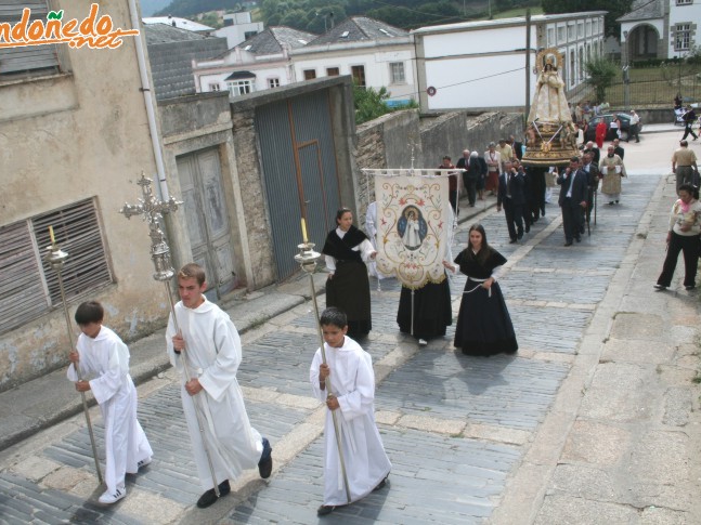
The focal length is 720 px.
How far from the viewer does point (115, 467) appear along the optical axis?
6.57 meters

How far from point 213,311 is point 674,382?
519cm

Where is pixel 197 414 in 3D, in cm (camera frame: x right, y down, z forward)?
(-130, 129, 614)

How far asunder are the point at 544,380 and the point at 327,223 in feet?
25.1

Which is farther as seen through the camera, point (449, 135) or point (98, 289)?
point (449, 135)

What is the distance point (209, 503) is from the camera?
6.32m

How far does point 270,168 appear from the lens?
1339 cm

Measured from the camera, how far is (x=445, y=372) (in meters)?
9.00

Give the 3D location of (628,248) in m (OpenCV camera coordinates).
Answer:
(5.58, -0.28, 14.65)

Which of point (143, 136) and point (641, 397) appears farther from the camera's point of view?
point (143, 136)

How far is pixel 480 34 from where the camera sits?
4329cm

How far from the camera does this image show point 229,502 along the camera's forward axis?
636 cm

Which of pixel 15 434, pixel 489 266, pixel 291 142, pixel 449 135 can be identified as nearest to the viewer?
pixel 15 434

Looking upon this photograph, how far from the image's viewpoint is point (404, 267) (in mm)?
10138

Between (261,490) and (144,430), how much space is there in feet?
6.66

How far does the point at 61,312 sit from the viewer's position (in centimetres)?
945

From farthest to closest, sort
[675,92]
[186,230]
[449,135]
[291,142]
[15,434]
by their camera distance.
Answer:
[675,92]
[449,135]
[291,142]
[186,230]
[15,434]

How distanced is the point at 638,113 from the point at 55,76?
35.5 m

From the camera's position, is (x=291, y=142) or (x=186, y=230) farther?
(x=291, y=142)

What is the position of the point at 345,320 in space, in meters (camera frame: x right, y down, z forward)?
(-0.04, 0.48, 5.93)

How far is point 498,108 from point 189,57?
30.5 meters

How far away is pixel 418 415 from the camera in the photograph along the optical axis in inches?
308

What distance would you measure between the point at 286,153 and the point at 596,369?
294 inches
